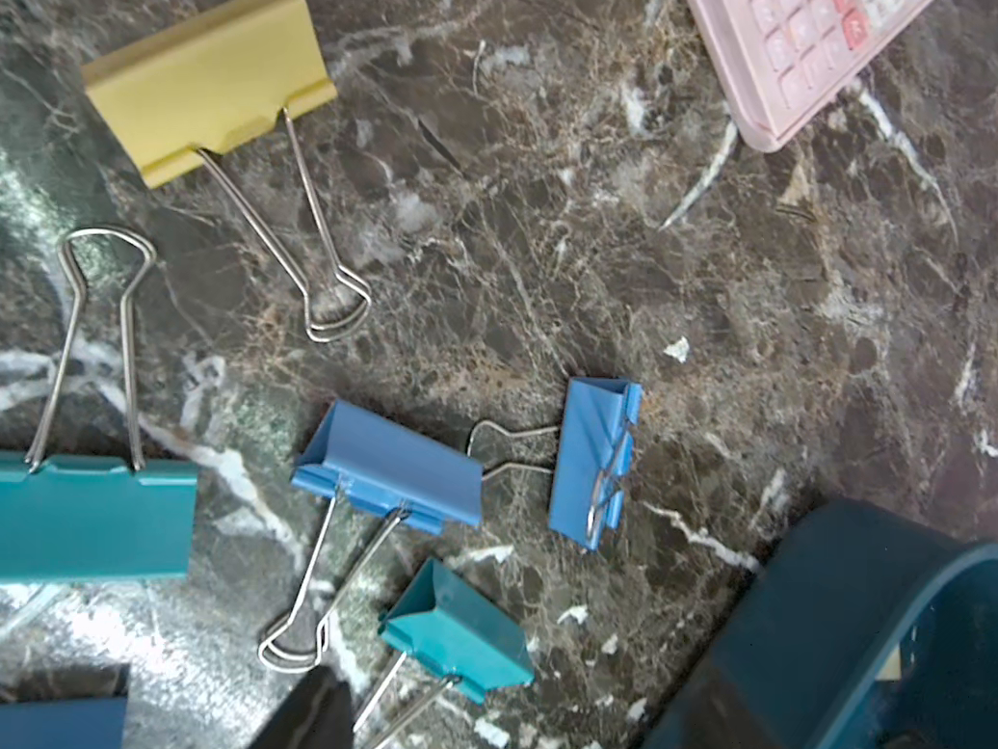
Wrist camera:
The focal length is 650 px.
Input: How should the TCP move, along its own three axes, to reach the mustard yellow binder clip at (x=223, y=76) in centimeters?
Output: left: 6.7; up: 7.0; forward: 9.6
Input: Tell me which way, left or right, the TCP should go for the teal binder clip at (x=50, y=518).
Output: left
Input: how far is the teal binder clip at (x=50, y=518) in front of gripper along the direction its pointing
[centimeters] Digits only.
Output: 5.7
